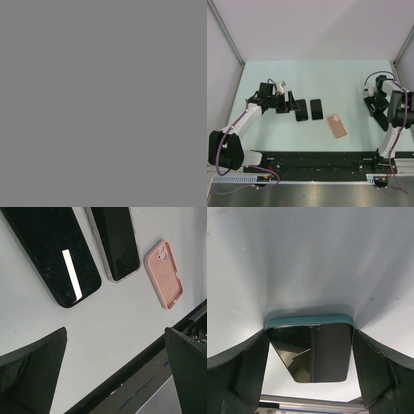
### Would you need to slide right to line up with the bare black phone at (51, 254)? True or false?
False.

### How far back from the lens is the bare black phone at (51, 254)?
Around 20.9 cm.

